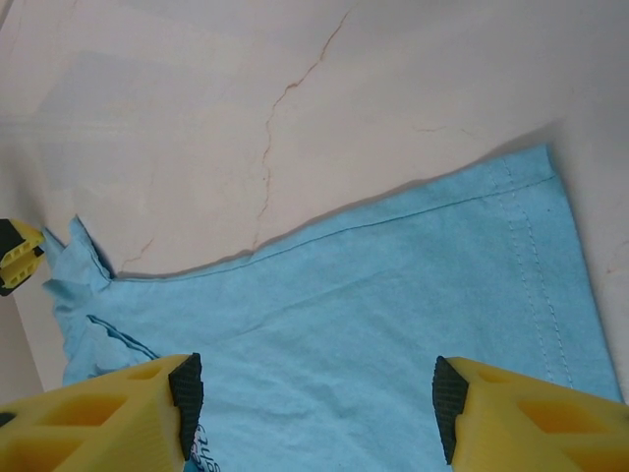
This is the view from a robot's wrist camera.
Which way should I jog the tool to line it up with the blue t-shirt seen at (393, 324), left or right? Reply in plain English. To center on the blue t-shirt seen at (393, 324), the arm must translate right.
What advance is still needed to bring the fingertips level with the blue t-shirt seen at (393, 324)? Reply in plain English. Looking down the gripper's axis, the fingertips are behind the blue t-shirt seen at (393, 324) by 8.6cm.
